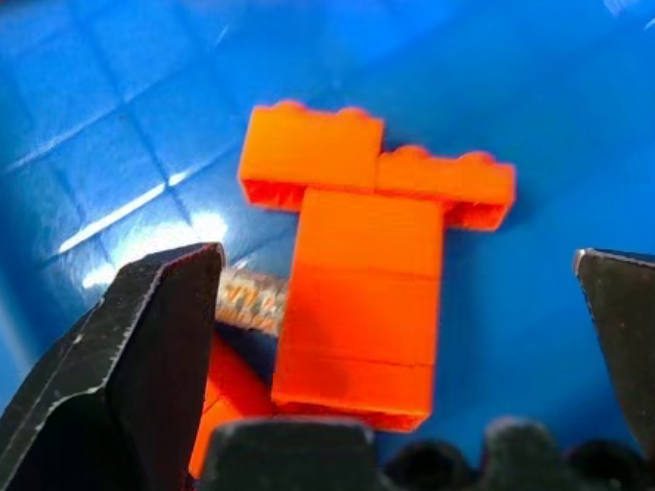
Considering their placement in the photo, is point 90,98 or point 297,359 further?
point 90,98

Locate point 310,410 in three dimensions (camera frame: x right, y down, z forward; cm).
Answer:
(-0.3, 3.1, 10.8)

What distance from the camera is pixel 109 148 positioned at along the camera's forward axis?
138 mm

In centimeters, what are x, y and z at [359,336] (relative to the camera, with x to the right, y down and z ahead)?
(0.6, 1.7, 10.7)

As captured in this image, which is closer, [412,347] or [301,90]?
[412,347]

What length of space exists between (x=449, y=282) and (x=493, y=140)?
3.4 cm

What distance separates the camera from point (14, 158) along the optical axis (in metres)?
0.14

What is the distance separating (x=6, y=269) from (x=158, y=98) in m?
0.05

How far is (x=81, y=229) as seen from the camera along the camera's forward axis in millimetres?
135

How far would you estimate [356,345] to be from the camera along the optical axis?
10.6cm

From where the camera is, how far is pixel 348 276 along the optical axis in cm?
11.0

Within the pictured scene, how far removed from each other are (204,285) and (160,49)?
73 mm

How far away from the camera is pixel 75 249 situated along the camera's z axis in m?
0.13

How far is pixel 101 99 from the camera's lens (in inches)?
5.49

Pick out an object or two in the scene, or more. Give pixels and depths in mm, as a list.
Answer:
- battery [251,297]: 120 mm

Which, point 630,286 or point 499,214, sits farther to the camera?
point 499,214

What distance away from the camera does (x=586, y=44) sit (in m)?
0.13

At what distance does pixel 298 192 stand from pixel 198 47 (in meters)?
0.05
